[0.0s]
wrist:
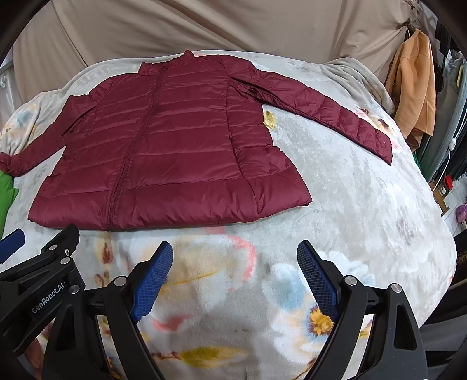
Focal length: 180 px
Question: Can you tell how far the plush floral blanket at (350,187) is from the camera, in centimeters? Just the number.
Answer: 27.8

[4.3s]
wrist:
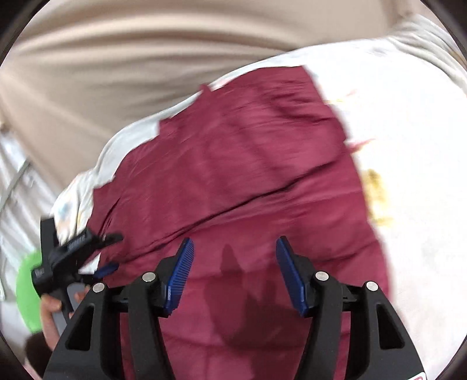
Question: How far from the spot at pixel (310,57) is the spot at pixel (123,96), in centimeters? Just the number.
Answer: 50.6

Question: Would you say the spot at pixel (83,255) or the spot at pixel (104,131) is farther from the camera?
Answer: spot at pixel (104,131)

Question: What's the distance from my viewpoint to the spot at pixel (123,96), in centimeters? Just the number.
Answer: 39.3

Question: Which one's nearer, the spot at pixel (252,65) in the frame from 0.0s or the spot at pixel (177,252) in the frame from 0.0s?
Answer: spot at pixel (177,252) in the frame from 0.0s

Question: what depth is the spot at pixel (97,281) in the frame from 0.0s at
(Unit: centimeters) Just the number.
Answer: 17.8

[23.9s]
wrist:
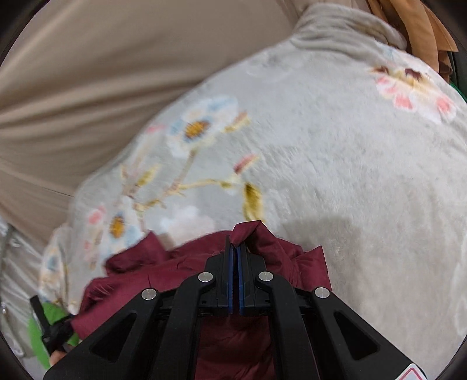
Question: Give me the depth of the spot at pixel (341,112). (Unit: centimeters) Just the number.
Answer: 22.2

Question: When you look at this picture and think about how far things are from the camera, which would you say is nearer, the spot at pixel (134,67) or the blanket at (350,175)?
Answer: blanket at (350,175)

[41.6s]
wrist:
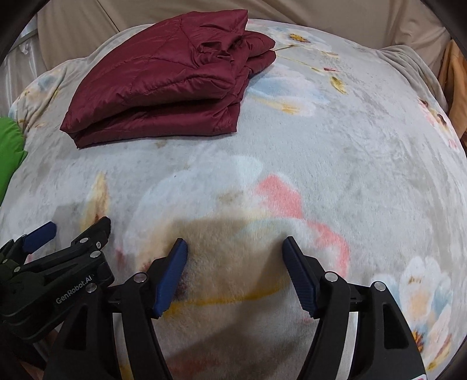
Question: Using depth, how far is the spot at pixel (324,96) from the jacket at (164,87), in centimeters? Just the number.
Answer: 22.3

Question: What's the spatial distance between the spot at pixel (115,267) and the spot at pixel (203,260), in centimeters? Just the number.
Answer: 7.6

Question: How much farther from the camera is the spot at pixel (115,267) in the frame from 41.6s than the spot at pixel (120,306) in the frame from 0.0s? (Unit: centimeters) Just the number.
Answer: 6.4

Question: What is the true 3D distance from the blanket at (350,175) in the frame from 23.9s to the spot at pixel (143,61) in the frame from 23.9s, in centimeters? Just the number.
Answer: 47.7

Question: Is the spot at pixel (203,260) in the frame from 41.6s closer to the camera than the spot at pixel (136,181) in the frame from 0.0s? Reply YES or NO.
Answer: YES.

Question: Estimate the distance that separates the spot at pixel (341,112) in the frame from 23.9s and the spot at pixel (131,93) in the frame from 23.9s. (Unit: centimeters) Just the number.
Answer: 47.3

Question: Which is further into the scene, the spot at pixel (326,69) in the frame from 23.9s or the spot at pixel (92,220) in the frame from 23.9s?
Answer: spot at pixel (92,220) in the frame from 23.9s

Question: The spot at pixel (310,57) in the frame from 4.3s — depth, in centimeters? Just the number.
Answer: 28.7

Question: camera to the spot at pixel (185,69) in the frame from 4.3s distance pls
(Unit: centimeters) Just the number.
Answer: 36.2

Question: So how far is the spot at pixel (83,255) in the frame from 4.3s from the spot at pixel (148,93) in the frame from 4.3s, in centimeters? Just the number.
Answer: 43.6

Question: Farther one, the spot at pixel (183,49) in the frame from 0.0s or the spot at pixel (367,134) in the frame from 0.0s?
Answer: spot at pixel (183,49) in the frame from 0.0s

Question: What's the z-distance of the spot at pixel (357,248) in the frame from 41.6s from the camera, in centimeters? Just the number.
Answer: 11.7

